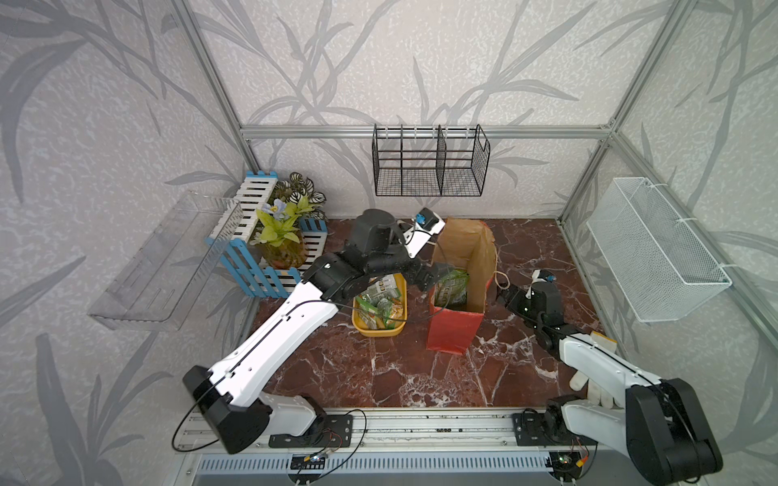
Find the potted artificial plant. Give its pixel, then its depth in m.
(281, 234), 0.851 m
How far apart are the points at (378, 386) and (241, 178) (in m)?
0.793
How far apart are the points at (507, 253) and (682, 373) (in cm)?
56.8
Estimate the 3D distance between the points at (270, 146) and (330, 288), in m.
0.776
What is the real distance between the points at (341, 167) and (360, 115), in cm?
21.7
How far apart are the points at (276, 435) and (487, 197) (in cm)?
103.9
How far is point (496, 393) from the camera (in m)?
0.811
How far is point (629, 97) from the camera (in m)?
0.872
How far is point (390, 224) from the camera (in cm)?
49.3
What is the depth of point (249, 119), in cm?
94.5
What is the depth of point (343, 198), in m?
1.217
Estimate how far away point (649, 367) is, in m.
0.843
